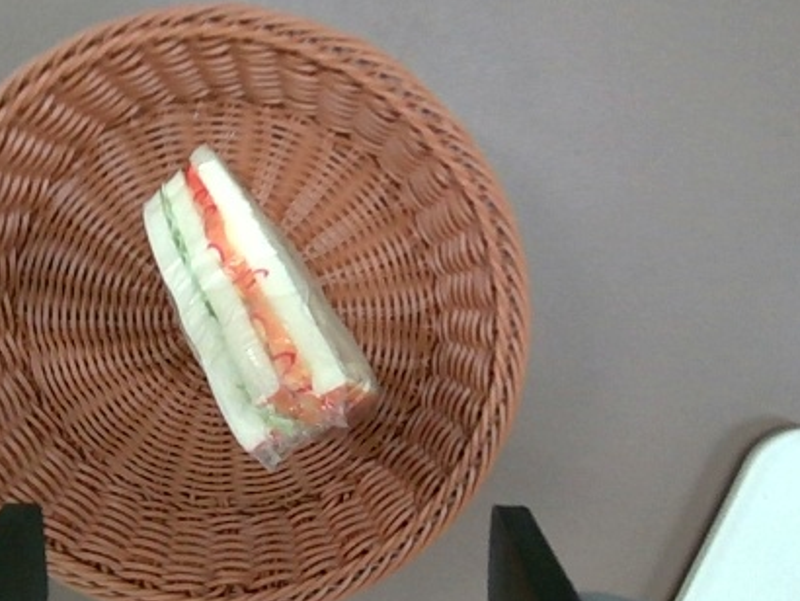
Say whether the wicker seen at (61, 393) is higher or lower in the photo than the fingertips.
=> higher
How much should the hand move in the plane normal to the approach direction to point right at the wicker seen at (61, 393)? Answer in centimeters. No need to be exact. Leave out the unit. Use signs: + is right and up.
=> -13, -5
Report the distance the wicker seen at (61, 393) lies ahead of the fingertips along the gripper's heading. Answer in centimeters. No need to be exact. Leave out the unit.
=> 23
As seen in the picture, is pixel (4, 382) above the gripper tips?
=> yes
